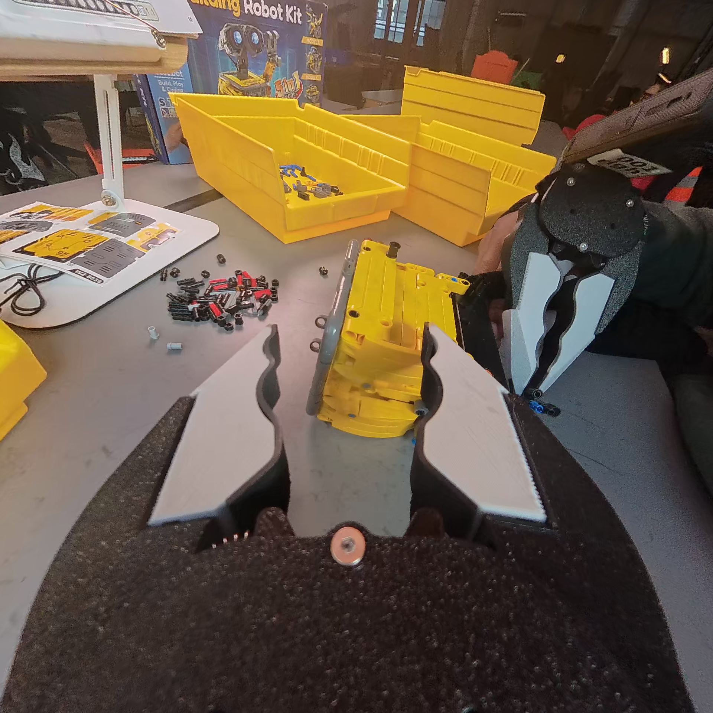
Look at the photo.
Along the viewing direction, how far away is the spot at (215, 214)? (in centimetres) 40.8 centimeters
Say which is more distant from the camera: the spot at (659, 189) or the spot at (385, 237). the spot at (659, 189)
What's the depth of the spot at (560, 449) in this frame? (in centimetres) 7.5 centimeters
distance camera the spot at (611, 168)
(in centimetres) 19.4 centimeters
Depth check: is the spot at (150, 259) in front of the spot at (72, 295) from the camera's point of view? no
